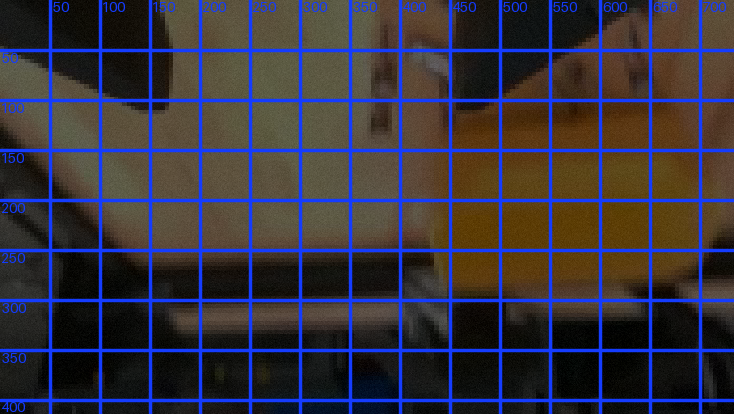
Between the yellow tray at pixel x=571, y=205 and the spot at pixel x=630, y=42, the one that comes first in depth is the spot at pixel x=630, y=42.
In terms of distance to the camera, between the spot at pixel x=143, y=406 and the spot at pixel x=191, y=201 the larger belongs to the spot at pixel x=143, y=406.
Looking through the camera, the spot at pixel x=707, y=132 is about 520 millimeters away.
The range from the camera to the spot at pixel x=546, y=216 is 584 millimeters.
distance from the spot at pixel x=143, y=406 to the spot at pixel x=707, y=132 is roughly 2484 millimeters
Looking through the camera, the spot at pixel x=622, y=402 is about 2559 millimeters away.
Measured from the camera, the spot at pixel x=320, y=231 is 669 millimeters away.
